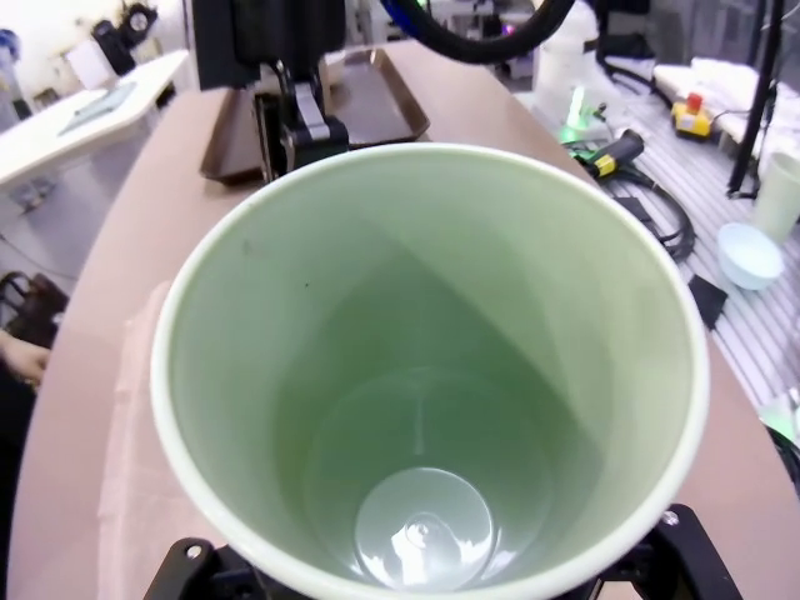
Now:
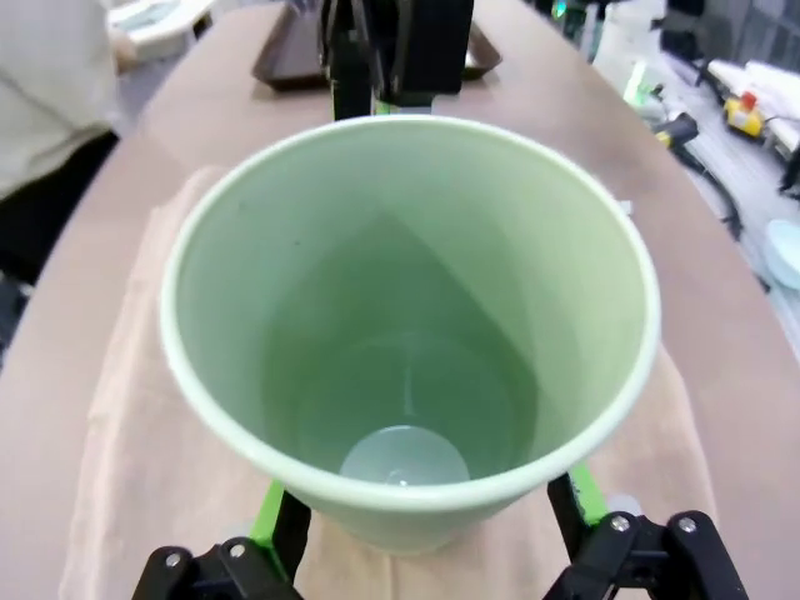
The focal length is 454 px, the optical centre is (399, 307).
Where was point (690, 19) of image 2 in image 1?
[638, 18]
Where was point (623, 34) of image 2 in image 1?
[558, 61]
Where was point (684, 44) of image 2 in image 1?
[634, 46]
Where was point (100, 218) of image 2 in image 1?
[83, 332]
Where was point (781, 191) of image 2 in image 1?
[730, 194]
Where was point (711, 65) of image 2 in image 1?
[656, 70]
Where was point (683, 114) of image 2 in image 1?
[627, 131]
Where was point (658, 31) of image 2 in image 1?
[592, 53]
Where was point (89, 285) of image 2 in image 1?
[82, 398]
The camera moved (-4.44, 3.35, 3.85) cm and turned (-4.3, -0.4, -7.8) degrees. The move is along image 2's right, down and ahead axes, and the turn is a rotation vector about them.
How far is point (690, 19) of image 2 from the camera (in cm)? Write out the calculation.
Same point in image 1: (638, 18)
Lens distortion: too large to triangulate
Estimated depth ≈ 191.9 cm
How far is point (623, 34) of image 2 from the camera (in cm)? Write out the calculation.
Same point in image 1: (558, 61)
Lens distortion: too large to triangulate
Estimated depth ≈ 65.7 cm
